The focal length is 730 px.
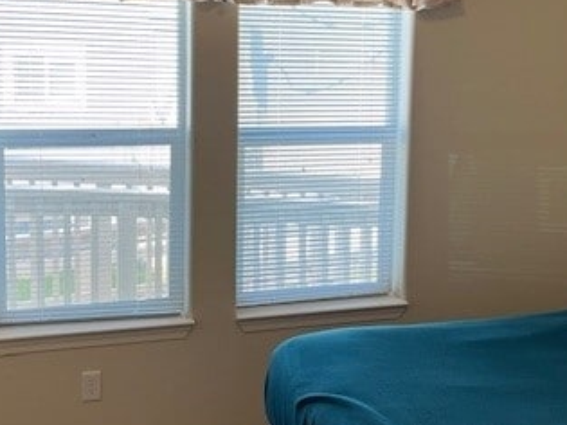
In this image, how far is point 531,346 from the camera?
2436 millimetres

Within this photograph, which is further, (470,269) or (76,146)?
(470,269)

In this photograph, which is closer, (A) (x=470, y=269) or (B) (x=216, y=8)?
(B) (x=216, y=8)

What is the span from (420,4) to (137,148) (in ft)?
4.30

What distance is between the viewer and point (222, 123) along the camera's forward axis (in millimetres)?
2959

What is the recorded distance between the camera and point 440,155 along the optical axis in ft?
10.7

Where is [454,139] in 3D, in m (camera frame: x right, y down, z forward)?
(0.77, -0.33, 3.26)

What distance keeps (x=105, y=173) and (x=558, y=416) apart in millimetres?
1863

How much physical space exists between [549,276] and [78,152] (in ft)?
7.31

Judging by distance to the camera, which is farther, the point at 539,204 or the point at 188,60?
the point at 539,204

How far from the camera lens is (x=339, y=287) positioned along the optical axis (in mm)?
3335

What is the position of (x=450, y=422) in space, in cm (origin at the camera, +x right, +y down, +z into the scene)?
(42, 52, 191)

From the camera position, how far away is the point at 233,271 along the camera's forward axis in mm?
3103

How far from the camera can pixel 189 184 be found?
2.99 meters

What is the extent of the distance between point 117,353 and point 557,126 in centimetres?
219

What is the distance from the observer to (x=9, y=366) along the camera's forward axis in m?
2.93

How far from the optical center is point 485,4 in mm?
3165

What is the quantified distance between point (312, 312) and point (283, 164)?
65cm

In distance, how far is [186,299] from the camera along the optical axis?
10.2 ft

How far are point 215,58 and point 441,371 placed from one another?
1480 millimetres

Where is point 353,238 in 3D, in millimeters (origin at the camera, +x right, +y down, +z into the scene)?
(315, 112, 3298)
